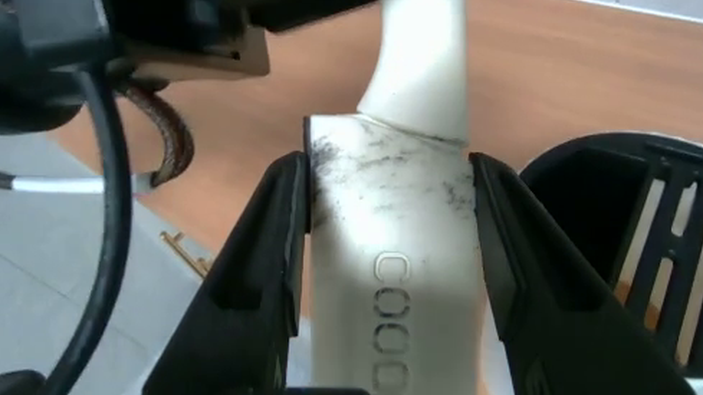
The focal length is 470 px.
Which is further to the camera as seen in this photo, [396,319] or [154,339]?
[154,339]

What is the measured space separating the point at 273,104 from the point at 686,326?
604 millimetres

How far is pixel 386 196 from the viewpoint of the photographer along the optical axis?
12.2 centimetres

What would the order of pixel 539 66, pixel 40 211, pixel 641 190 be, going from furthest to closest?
pixel 40 211, pixel 539 66, pixel 641 190

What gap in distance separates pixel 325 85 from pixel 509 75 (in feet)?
0.889

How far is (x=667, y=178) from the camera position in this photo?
26.7 centimetres

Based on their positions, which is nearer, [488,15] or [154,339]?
[488,15]

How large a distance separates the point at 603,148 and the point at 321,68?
1.789 feet

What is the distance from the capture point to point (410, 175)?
12.2cm

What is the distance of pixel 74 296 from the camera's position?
1014 mm

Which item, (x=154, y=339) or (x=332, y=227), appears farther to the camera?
(x=154, y=339)

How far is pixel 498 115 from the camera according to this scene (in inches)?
23.85

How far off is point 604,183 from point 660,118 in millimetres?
360

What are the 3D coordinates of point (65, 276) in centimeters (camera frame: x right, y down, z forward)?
(-59.8, 16.5, 98.3)

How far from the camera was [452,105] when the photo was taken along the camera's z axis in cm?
12.4

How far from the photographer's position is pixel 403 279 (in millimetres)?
117

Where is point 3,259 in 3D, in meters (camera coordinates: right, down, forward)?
(-0.653, 0.116, 0.880)

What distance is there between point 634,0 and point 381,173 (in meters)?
0.680

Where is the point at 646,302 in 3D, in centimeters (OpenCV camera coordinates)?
(14.5, 5.2, 23.0)

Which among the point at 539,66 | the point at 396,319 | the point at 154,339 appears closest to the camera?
the point at 396,319

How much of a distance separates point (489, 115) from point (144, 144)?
498mm

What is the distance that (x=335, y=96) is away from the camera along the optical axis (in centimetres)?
69.1

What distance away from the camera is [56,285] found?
3.204 ft
